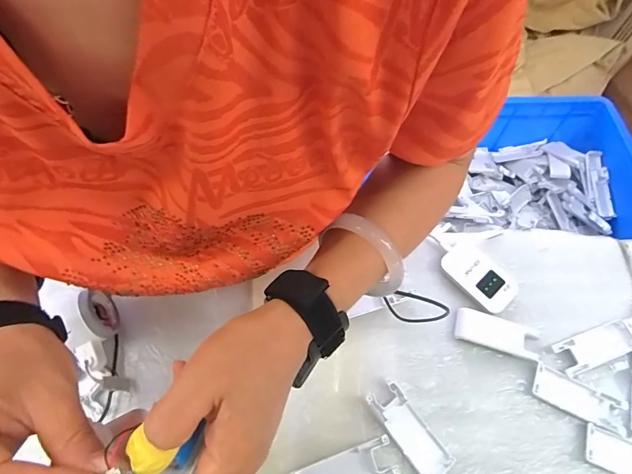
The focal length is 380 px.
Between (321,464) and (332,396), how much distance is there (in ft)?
0.215

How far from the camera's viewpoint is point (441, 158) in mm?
238

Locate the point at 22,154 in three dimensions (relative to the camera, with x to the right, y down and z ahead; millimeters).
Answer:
(-147, -42, 203)

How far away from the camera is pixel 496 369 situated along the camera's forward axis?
446mm

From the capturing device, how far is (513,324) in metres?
0.456

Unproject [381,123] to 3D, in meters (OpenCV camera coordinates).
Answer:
(0.034, -0.058, 0.193)

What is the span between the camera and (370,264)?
25.9 centimetres

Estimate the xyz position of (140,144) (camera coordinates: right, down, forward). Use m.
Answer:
(-0.084, -0.045, 0.191)

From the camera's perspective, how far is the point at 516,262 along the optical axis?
50.8cm

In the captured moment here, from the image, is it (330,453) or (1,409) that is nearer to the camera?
(1,409)

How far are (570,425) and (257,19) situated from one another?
1.675 ft

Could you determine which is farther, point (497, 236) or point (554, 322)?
point (497, 236)

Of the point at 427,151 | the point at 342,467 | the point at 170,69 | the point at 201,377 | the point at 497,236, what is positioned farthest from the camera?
the point at 497,236

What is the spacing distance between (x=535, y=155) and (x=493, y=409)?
1.980 ft

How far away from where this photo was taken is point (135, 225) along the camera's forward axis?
24.6 cm

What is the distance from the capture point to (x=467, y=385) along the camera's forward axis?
439 millimetres

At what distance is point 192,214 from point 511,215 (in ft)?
2.285

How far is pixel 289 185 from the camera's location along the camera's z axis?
0.233m

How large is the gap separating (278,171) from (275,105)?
43 mm

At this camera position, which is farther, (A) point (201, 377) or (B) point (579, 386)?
(B) point (579, 386)

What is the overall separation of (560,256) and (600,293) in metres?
0.068

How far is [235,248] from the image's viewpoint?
25.8 centimetres

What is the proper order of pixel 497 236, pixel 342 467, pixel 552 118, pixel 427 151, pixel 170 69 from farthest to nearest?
pixel 552 118
pixel 497 236
pixel 342 467
pixel 427 151
pixel 170 69
